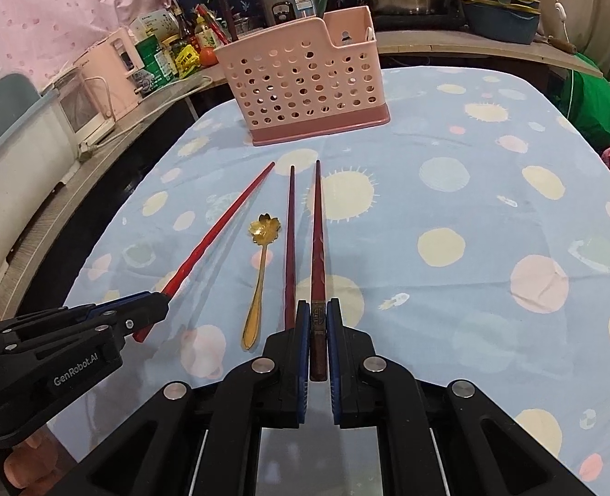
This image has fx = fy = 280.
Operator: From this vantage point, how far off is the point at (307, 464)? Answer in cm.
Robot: About 12.4 centimeters from the camera.
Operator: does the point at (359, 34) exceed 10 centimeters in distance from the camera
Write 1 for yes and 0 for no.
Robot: 1
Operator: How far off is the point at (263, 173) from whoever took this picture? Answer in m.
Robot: Estimated at 0.304 meters.
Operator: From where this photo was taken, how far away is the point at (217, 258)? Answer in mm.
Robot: Approximately 246 millimeters.
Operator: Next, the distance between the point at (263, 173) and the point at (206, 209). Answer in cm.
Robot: Estimated: 7.4 centimeters.
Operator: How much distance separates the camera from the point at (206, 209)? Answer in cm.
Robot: I'd estimate 29.9 centimeters.
